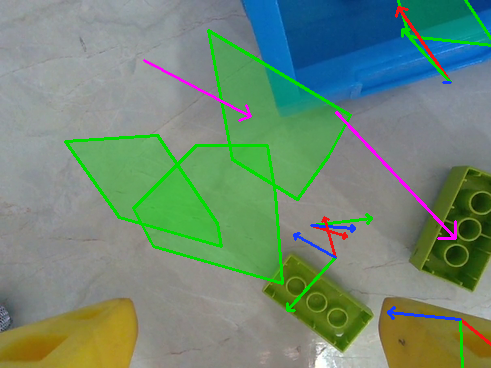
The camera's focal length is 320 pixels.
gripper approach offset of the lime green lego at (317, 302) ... 0.08 metres.
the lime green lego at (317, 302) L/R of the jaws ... Right.
